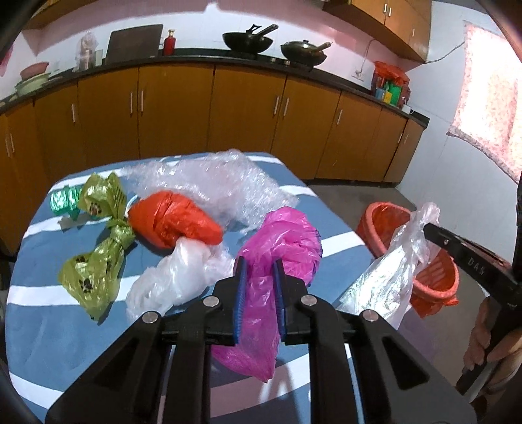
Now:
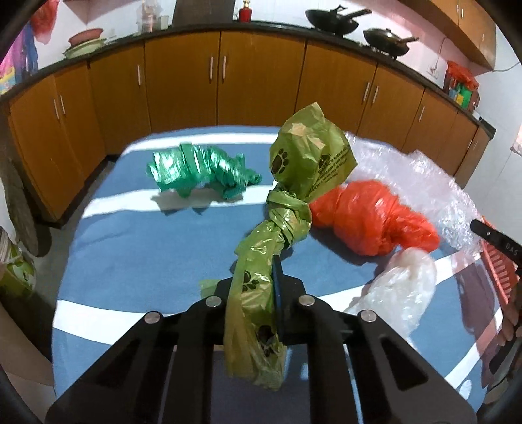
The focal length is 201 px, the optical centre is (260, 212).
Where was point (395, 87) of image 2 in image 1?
[308, 95]
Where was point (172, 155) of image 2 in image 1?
[59, 193]
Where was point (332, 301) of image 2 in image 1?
[134, 280]
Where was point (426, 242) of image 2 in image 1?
[198, 231]
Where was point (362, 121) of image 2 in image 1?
[276, 135]
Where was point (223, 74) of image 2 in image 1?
[141, 107]
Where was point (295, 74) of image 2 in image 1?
[205, 99]
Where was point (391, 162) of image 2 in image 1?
[189, 173]
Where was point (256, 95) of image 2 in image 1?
[171, 123]
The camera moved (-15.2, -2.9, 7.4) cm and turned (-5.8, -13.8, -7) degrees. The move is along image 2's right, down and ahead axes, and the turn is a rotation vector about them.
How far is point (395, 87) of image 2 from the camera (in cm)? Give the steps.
Match in image 1: (308, 95)
Lens distortion: too large to triangulate
Estimated depth ≈ 73.7 cm
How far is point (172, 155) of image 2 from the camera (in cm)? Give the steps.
Match in image 1: (59, 193)
Lens distortion: too large to triangulate
Estimated depth ≈ 15.7 cm
